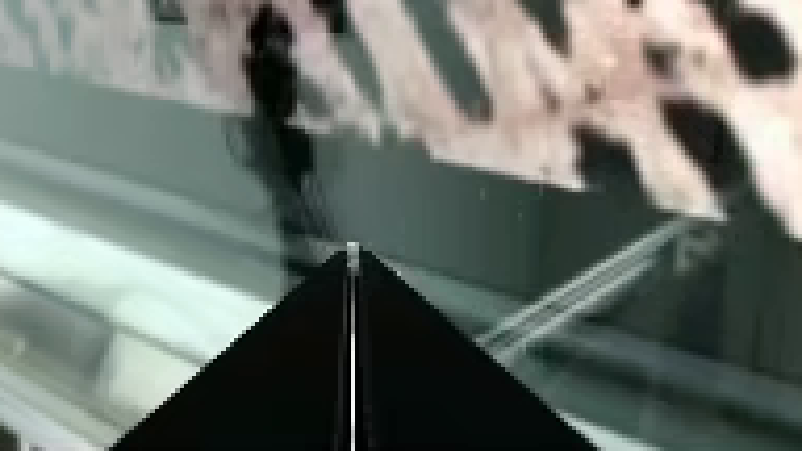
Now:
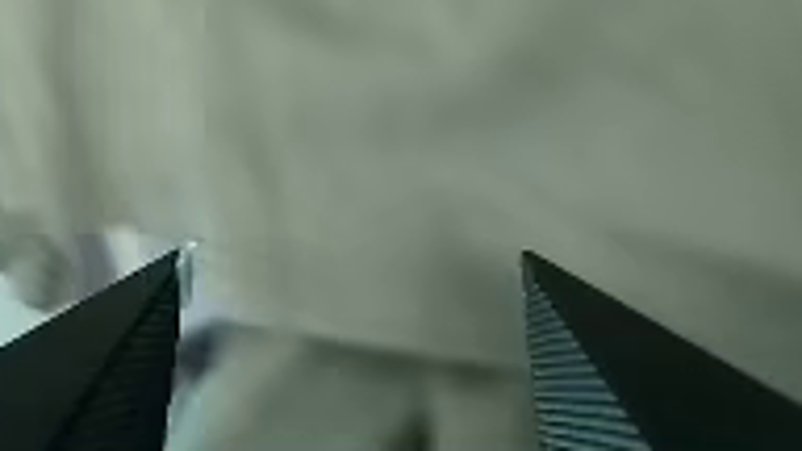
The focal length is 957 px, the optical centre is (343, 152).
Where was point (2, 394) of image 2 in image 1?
on the gripper
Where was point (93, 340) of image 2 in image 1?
on the gripper
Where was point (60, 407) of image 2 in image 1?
on the gripper
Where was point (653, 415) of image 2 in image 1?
on the gripper
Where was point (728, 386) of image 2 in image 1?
on the gripper
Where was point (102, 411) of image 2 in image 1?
on the gripper
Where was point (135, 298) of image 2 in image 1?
on the gripper
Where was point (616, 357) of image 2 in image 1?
on the gripper
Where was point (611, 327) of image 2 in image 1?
on the gripper
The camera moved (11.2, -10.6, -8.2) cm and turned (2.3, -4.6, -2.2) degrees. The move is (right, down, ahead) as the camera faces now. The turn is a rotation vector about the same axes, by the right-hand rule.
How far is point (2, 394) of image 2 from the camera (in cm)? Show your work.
Same point in image 1: it moves with the camera, so can't triangulate
Estimated depth ≈ 13.2 cm
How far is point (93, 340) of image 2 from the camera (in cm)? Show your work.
Same point in image 1: it moves with the camera, so can't triangulate
Estimated depth ≈ 15.1 cm
